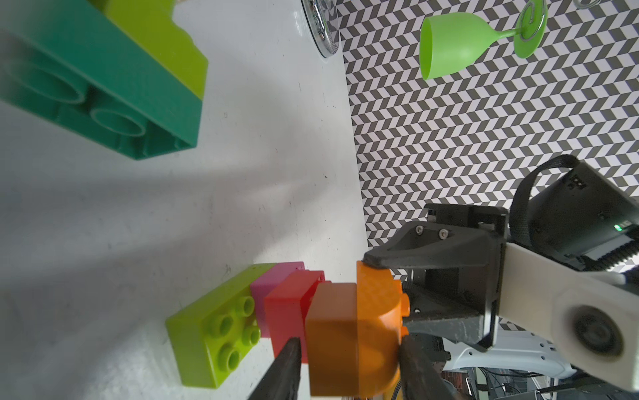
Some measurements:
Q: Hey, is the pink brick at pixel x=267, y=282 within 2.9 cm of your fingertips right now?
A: no
